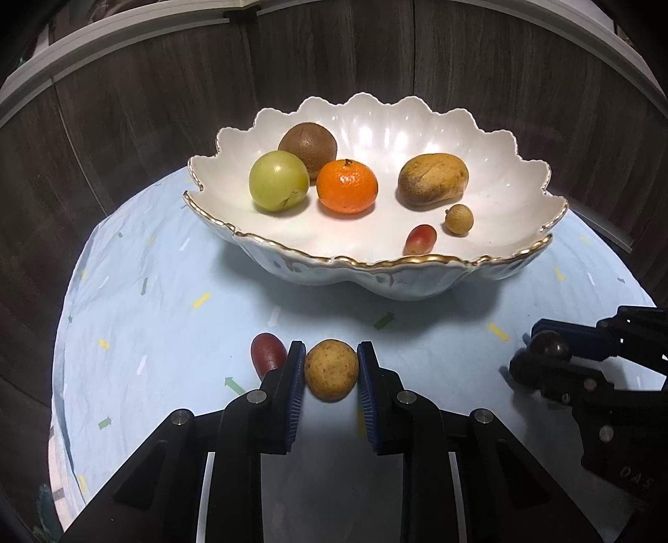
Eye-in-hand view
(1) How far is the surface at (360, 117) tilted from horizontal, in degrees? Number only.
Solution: 48
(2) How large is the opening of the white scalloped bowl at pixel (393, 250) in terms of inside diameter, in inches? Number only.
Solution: 10.7
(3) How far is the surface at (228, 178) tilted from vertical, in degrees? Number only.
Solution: 35
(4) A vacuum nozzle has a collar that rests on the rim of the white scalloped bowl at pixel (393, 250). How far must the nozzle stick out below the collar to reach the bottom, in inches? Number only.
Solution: 2.4
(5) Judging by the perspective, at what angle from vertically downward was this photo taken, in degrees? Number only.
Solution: 41
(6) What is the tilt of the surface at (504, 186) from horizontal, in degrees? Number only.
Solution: 58
